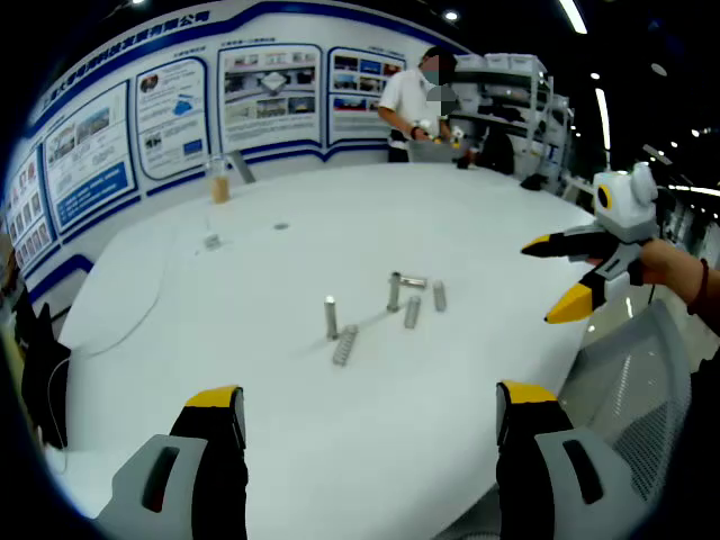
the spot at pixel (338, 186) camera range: 0.83 m
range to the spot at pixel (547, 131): 1.89 m
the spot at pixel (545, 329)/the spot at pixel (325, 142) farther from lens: The spot at pixel (325, 142)
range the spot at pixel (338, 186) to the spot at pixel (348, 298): 0.62 m
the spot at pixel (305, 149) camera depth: 2.02 m
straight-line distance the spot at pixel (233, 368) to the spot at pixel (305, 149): 2.27 m
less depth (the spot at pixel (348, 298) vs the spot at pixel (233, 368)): The spot at pixel (233, 368)
